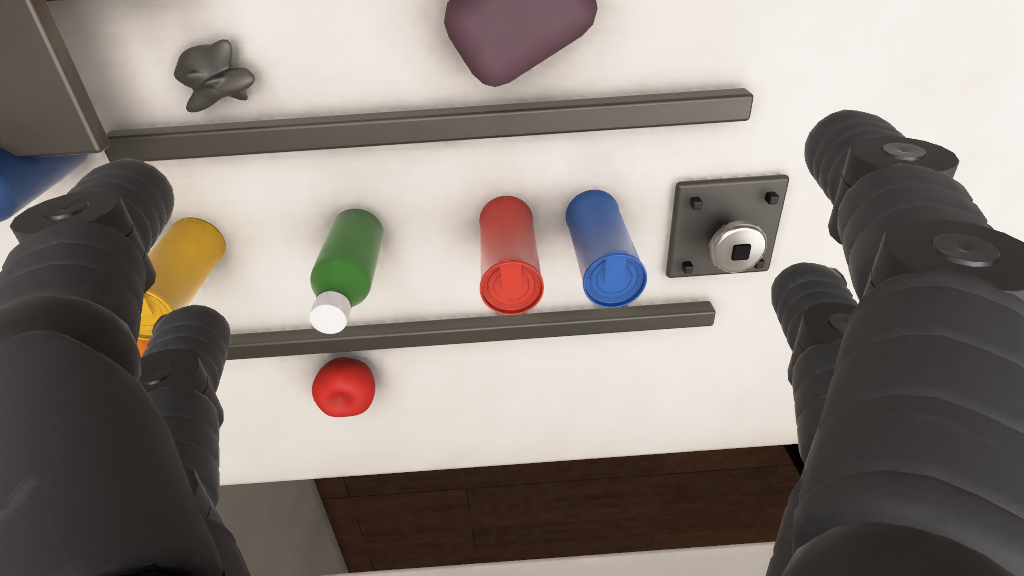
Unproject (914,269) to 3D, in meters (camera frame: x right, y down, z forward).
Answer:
(0.048, -0.002, 0.072)

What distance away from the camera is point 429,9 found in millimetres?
395

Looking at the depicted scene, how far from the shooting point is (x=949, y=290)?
6.6cm

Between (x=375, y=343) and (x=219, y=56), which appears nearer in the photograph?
(x=219, y=56)

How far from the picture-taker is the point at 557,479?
2.082 meters

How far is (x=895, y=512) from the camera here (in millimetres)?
46

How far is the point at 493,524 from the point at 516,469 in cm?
31.8

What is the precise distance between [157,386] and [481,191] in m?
0.369

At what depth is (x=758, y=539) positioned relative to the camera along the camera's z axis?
2.348m

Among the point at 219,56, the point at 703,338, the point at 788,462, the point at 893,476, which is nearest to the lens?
the point at 893,476

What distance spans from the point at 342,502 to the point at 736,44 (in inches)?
81.11

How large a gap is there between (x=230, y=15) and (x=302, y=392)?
1.114 feet

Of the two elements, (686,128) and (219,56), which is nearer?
(219,56)

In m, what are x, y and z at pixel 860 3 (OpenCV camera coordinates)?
(0.236, -0.193, 0.405)

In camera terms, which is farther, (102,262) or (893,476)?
(102,262)

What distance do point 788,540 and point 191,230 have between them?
475mm

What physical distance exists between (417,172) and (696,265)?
24.6 centimetres

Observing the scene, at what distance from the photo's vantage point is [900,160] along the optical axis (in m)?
0.099

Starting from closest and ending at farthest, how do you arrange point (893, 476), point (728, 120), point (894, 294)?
point (893, 476)
point (894, 294)
point (728, 120)

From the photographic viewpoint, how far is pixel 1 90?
349mm

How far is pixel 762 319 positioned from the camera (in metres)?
0.557

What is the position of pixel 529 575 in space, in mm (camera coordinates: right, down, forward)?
(19, 314, 653)

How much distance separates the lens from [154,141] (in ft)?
1.371
